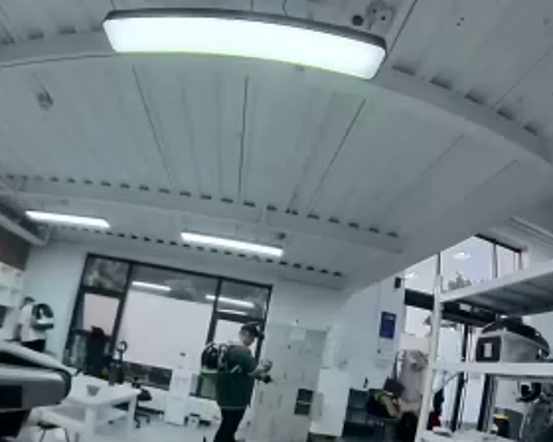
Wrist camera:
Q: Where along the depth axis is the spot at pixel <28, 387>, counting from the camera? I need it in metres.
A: 0.15 m
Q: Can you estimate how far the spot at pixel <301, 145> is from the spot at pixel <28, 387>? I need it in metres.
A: 2.45 m
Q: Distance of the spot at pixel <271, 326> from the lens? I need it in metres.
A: 4.38 m
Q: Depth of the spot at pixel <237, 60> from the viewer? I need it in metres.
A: 1.55 m
